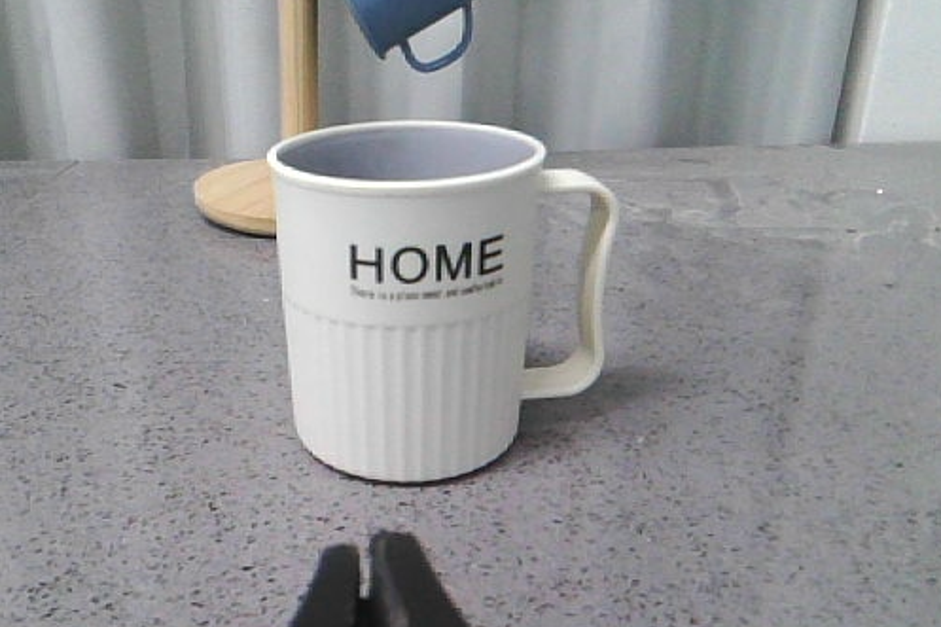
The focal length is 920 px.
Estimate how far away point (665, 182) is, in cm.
57.8
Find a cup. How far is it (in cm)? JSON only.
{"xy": [404, 218], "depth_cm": 23.6}
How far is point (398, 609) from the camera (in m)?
0.094
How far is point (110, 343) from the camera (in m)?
0.378
